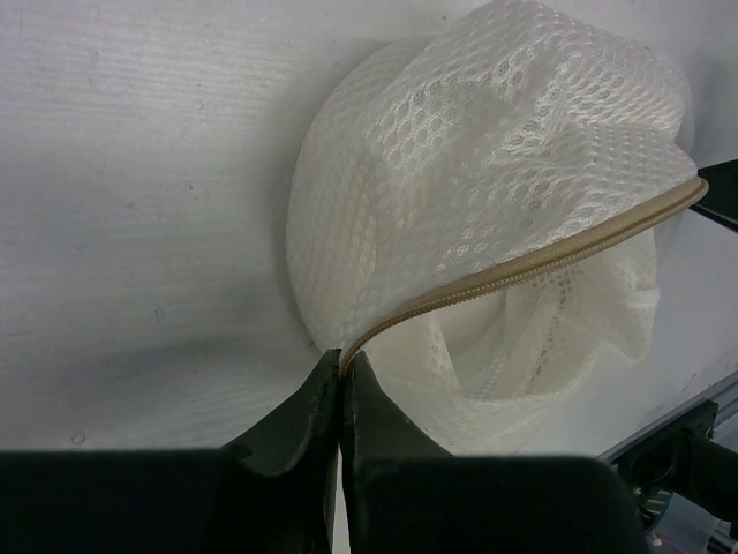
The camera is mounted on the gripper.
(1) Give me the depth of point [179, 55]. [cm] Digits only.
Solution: 13.4
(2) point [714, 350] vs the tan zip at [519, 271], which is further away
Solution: point [714, 350]
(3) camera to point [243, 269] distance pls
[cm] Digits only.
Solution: 16.2
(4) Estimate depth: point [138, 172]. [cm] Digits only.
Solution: 13.6
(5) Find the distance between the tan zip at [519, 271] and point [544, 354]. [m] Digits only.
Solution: 0.107
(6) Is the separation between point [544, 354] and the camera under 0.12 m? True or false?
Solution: false
